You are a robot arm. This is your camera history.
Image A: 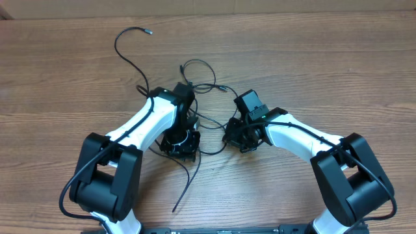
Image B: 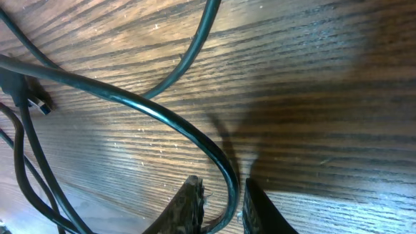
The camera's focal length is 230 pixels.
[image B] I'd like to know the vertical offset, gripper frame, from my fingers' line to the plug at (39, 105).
0.6 centimeters up

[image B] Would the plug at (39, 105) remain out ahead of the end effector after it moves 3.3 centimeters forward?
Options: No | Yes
Yes

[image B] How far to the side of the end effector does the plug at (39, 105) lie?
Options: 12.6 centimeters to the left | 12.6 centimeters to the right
12.6 centimeters to the left

